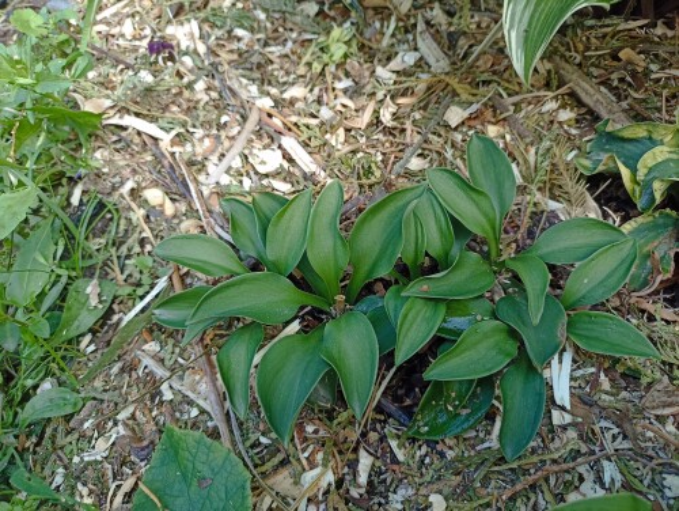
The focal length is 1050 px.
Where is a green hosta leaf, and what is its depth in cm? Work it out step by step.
Location: (254, 299)
Endpoints: (196, 306), (321, 298)
Apparent size = √((321 − 196)² + (306 − 298)²) = 125 px
True size ≈ 8.2 cm
Distance = focal length × true size / apparent size = 1050 × 8.2 / 125 = 68.9 cm
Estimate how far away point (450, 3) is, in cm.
88.7
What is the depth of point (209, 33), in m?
0.90
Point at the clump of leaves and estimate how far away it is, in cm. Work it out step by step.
Location: (408, 303)
Endpoints: (159, 303), (615, 291)
Apparent size = √((615 − 159)² + (303 − 291)²) = 456 px
True size ≈ 29.9 cm
Distance = focal length × true size / apparent size = 1050 × 29.9 / 456 = 68.8 cm
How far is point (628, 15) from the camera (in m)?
0.86
